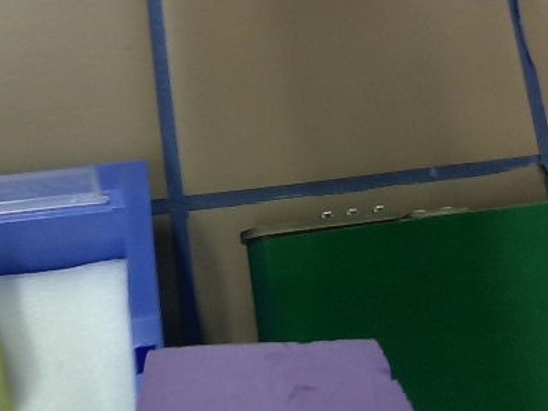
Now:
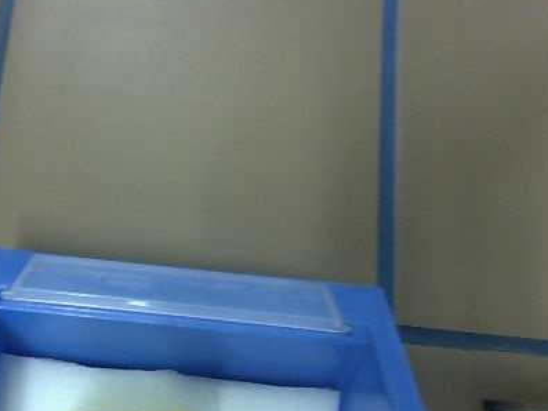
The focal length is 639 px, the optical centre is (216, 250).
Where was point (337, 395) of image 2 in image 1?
[124, 263]
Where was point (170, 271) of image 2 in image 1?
out of view
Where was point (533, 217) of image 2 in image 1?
[298, 73]
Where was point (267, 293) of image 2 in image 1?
[33, 184]
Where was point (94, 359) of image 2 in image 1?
out of view
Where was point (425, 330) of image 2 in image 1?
[214, 195]
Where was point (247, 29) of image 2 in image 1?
out of view
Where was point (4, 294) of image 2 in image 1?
out of view
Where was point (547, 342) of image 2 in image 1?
[326, 182]
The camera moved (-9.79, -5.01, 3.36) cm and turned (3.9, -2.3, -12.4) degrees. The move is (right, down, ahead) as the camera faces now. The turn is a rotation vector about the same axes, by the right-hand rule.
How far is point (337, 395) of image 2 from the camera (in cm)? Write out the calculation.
Match in image 1: (124, 263)
Lens distortion: small
Without the rotation = (124, 263) rotated by (-3.9, 2.3, 12.4) degrees = (144, 289)
Disparity in x = 144 - 337 = -193 px
Pixels from centre = 144 - 216 = -72 px
Depth = (focal length * move right - pixels from centre * move ahead) / disparity = (639 * (-9.79) - (-72) * 3.36) / (-193) = (-6255.81 - (-241.92)) / (-193) = -6013.89 / (-193) = 31.2 cm
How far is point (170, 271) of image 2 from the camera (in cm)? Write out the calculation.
Match in image 1: out of view, so can't triangulate
Estimated depth: about 30.9 cm
